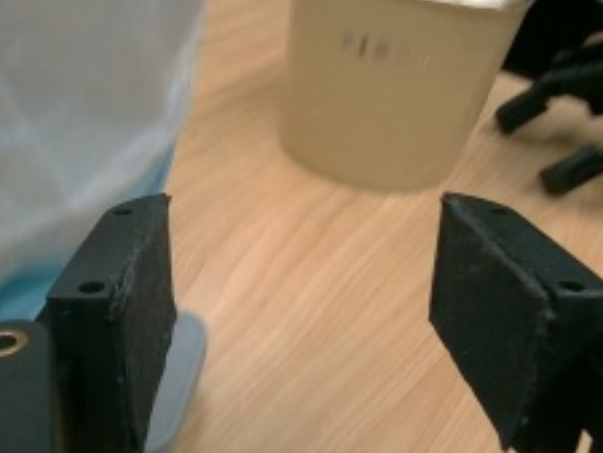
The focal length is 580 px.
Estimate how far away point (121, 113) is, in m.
0.13
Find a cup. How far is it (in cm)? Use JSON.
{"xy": [408, 4], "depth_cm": 30.0}
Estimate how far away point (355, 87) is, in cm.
34.3
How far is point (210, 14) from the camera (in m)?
0.59
